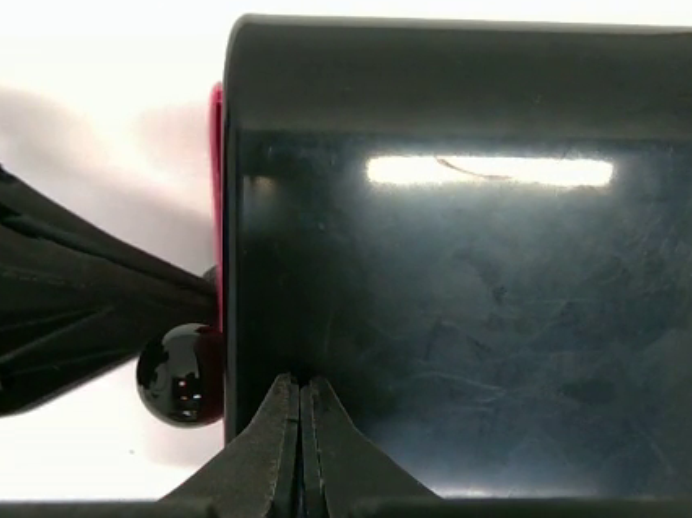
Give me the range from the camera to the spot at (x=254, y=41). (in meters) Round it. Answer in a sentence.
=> It's 0.15m away.
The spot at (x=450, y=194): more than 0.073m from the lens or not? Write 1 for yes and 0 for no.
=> 1
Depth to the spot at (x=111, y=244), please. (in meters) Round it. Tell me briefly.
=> Depth: 0.20m.
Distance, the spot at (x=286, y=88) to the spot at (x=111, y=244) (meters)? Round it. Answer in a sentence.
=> That's roughly 0.09m.
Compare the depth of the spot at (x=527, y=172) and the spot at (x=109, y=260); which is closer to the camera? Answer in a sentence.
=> The spot at (x=527, y=172) is closer to the camera.
